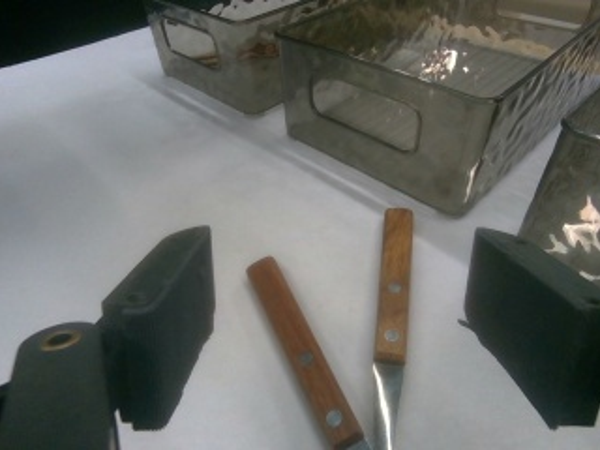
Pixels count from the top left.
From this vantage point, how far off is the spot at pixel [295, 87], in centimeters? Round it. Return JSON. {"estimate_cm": 28}
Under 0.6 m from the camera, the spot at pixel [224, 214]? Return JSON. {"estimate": true}
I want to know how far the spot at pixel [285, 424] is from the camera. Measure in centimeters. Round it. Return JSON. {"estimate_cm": 16}
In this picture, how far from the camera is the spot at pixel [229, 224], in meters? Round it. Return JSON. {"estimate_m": 0.25}
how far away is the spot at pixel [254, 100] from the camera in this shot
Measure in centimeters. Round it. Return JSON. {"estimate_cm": 33}
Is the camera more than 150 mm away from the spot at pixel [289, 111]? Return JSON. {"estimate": true}
